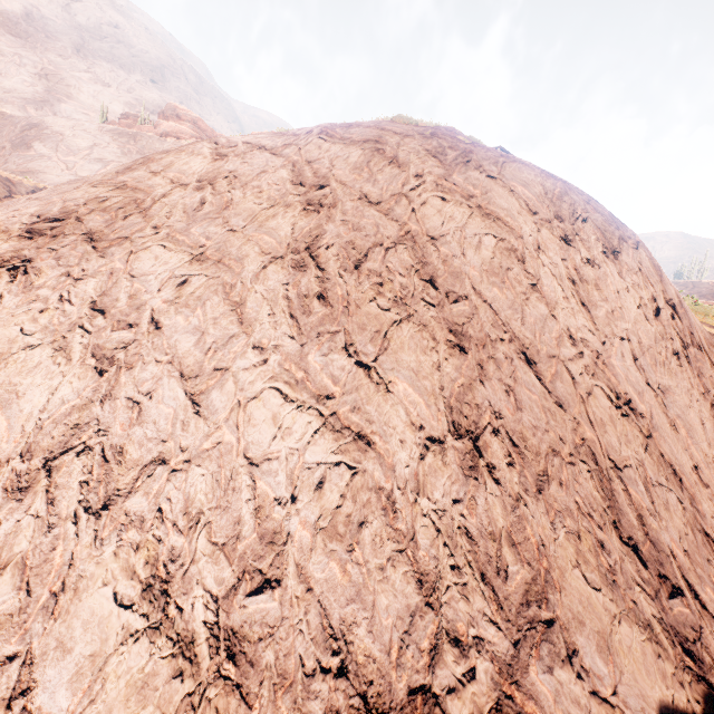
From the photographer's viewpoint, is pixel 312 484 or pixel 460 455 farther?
pixel 460 455

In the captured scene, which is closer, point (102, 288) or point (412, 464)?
point (412, 464)

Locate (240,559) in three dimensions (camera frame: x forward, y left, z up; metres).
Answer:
(3.08, 1.01, -1.75)

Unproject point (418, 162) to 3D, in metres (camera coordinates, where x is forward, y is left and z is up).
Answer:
(6.72, -1.17, 3.66)

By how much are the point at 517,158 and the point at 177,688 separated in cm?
885

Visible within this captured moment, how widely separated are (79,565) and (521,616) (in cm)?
380

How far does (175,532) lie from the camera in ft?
10.3

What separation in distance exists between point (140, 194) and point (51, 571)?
20.9 feet

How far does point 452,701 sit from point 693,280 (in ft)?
290

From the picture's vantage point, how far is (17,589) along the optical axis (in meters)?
2.76

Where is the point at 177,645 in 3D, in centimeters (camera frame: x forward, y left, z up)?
(269, 135, -217)

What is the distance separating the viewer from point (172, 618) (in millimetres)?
2777

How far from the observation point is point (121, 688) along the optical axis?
98.3 inches

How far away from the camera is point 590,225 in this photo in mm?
6164

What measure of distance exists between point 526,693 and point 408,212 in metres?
6.04

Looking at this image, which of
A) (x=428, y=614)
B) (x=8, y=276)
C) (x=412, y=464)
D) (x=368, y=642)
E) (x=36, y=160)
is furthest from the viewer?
(x=36, y=160)

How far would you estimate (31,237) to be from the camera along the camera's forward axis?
5.57 meters

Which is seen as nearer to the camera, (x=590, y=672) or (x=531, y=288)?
(x=590, y=672)

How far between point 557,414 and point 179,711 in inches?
180

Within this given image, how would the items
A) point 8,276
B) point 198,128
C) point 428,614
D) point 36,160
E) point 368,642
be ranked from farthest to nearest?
point 198,128 → point 36,160 → point 8,276 → point 428,614 → point 368,642

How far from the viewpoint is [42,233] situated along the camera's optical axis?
5660mm

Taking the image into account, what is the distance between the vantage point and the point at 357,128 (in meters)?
7.99

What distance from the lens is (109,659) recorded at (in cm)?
258
